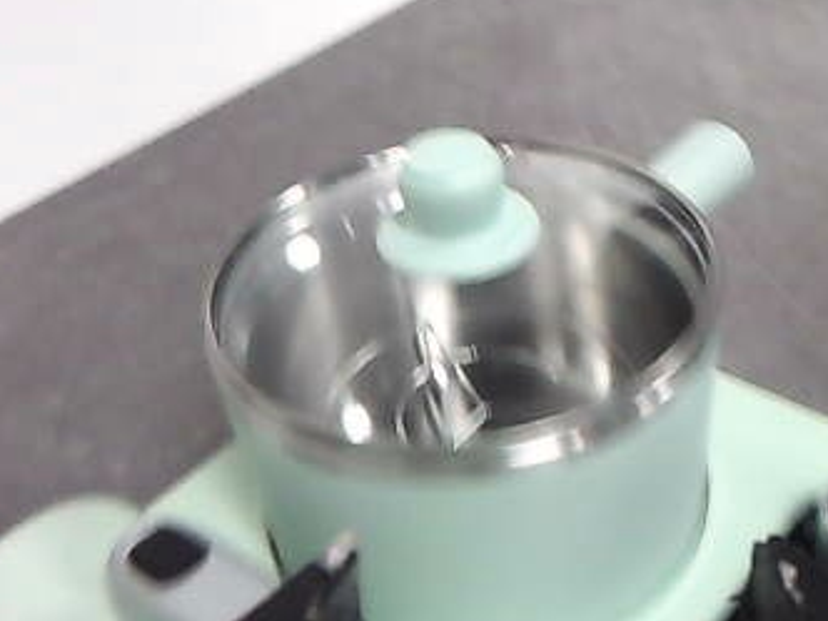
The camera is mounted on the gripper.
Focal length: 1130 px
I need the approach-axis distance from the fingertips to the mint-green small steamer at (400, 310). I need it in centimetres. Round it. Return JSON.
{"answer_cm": 28}
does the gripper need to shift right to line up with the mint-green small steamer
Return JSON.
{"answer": false}
